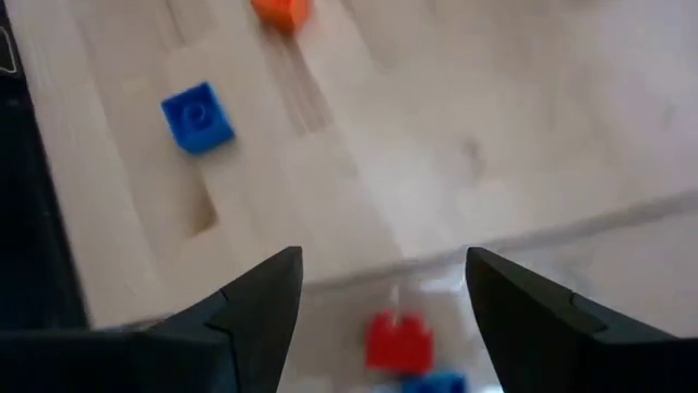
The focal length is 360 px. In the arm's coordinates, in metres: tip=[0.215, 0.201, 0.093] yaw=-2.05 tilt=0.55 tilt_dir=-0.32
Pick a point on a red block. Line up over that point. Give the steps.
Red block: at (398, 340)
Where the gripper would land: (385, 262)
Gap right in the image ≈ 0.006 m
Gap up in the image ≈ -0.038 m
Image right, in the arm's axes = (cos(yaw), sin(yaw)) = (cos(-2.05), sin(-2.05)) = (-0.461, -0.887)
Image up, in the arm's axes = (-sin(yaw), cos(yaw)) = (0.887, -0.461)
Move = gap right × image right + gap up × image up = 0.006 × (-0.461, -0.887) + (-0.038) × (0.887, -0.461) = (-0.036, 0.012) m
Goal = tip + move = (0.215, 0.201) + (-0.036, 0.012) = (0.179, 0.213) m
Distance to move = √((-0.036)² + 0.012²) = 0.038 m
Already lined up (within 0.02 m)? 0.038 ≥ 0.02, so no
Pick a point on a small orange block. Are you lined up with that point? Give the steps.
Small orange block: at (275, 16)
Where the gripper would land: (385, 262)
Gap right in the image ≈ -0.072 m
Gap up in the image ≈ 0.164 m
Image right, in the arm's axes = (cos(yaw), sin(yaw)) = (cos(-2.05), sin(-2.05)) = (-0.461, -0.887)
Image up, in the arm's axes = (-sin(yaw), cos(yaw)) = (0.887, -0.461)
Move = gap right × image right + gap up × image up = -0.072 × (-0.461, -0.887) + 0.164 × (0.887, -0.461) = (0.179, -0.012) m
Goal = tip + move = (0.215, 0.201) + (0.179, -0.012) = (0.394, 0.189) m
Distance to move = √(0.179² + (-0.012)²) = 0.179 m
Lined up (within 0.02 m)? 0.179 ≥ 0.02, so no
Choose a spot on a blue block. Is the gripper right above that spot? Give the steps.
Blue block: at (197, 119)
Where the gripper would land: (385, 262)
Gap right in the image ≈ -0.114 m
Gap up in the image ≈ 0.086 m
Image right, in the arm's axes = (cos(yaw), sin(yaw)) = (cos(-2.05), sin(-2.05)) = (-0.461, -0.887)
Image up, in the arm's axes = (-sin(yaw), cos(yaw)) = (0.887, -0.461)
Move = gap right × image right + gap up × image up = -0.114 × (-0.461, -0.887) + 0.086 × (0.887, -0.461) = (0.129, 0.061) m
Goal = tip + move = (0.215, 0.201) + (0.129, 0.061) = (0.344, 0.262) m
Distance to move = √(0.129² + 0.061²) = 0.143 m
Lined up (within 0.02 m)? 0.143 ≥ 0.02, so no
